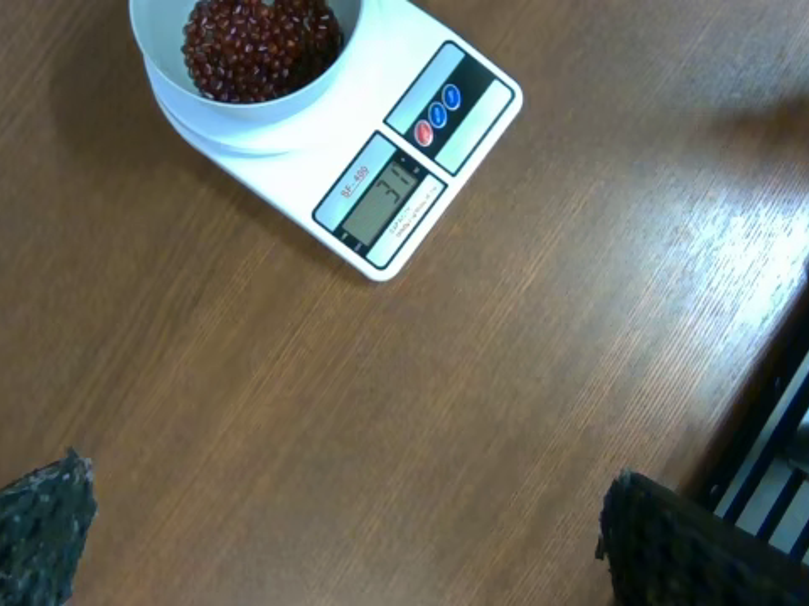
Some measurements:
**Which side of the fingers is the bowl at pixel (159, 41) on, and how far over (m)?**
0.107 m left

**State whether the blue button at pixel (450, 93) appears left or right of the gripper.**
right

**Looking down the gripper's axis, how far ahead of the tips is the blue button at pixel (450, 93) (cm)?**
29.0 cm

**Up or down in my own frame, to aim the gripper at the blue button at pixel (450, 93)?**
up

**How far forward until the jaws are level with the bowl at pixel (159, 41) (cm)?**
25.8 cm

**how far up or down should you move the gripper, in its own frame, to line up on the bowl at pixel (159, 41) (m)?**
0.071 m up

